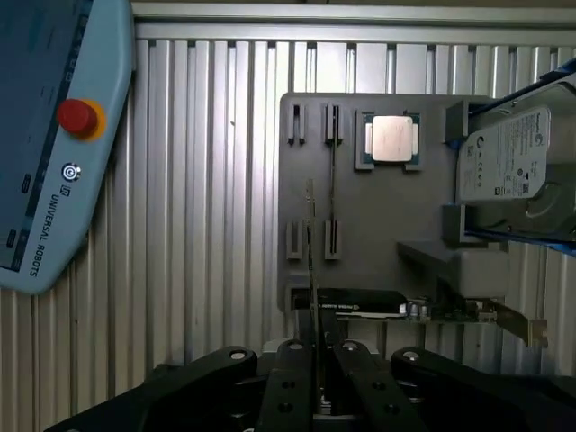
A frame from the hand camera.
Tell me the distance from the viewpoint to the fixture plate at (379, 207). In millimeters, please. I'd estimate 345 millimeters.
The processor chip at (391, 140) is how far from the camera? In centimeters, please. Approximately 33.0 centimeters.
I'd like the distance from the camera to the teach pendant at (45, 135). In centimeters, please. It's about 32.5 centimeters away.
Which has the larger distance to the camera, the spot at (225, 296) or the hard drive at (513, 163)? The spot at (225, 296), it's more distant.
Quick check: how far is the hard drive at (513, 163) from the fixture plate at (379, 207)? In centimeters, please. Approximately 12.2 centimeters.
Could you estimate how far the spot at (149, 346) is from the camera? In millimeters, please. I'd say 363 millimeters.
